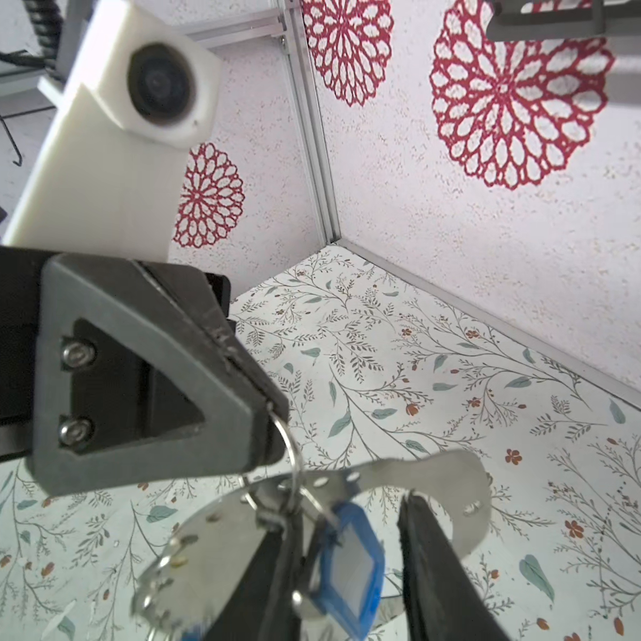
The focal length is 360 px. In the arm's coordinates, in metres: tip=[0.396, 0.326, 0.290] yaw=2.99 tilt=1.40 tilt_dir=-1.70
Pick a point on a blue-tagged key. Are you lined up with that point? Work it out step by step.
Blue-tagged key: at (348, 578)
Going straight down, the gripper lands at: (352, 516)
Error right in the picture ~ -0.002 m
Error up in the picture ~ -0.011 m
Picture right, in the arm's axes = (cos(yaw), sin(yaw)) = (cos(2.99), sin(2.99)) = (-0.989, 0.151)
Picture up, in the arm's axes = (-sin(yaw), cos(yaw)) = (-0.151, -0.989)
Move = error right * picture right + error up * picture up = -0.002 * (-0.989, 0.151) + (-0.011) * (-0.151, -0.989) = (0.004, 0.011) m
Target = tip + move = (0.396, 0.326) + (0.004, 0.011) = (0.400, 0.337) m
Distance to move = sqrt(0.004**2 + 0.011**2) = 0.012 m
Lined up (within 0.02 m)? 0.012 < 0.02, so yes
